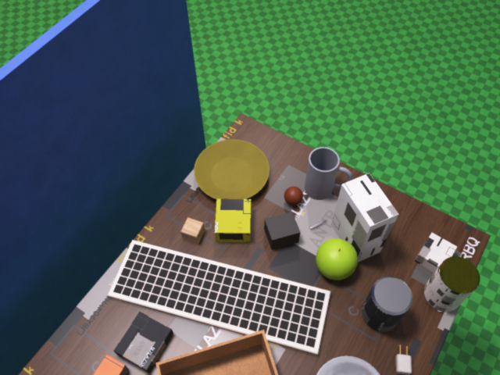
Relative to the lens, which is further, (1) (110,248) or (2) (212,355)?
(1) (110,248)

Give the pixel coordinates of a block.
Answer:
[192,230]

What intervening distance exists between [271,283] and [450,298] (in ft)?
1.12

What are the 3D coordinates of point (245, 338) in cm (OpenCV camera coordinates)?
(-0.8, 27.4, 91.0)

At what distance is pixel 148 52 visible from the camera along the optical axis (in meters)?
1.08

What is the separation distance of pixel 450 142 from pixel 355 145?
410 millimetres

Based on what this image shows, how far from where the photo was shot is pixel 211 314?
3.261ft

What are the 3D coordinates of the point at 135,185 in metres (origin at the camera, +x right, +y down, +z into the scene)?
(-0.295, -0.005, 1.295)

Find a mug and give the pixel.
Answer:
(323, 180)

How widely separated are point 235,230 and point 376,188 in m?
0.30

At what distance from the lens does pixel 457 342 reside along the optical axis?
1.70m

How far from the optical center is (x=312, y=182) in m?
1.10

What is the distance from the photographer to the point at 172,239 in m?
1.10

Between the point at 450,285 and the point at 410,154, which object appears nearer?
the point at 450,285

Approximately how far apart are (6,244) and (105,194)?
0.894ft

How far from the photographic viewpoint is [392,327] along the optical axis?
97.1cm

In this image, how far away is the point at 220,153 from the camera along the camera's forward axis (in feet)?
3.97

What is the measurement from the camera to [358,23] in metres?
2.57

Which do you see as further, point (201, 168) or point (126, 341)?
point (201, 168)
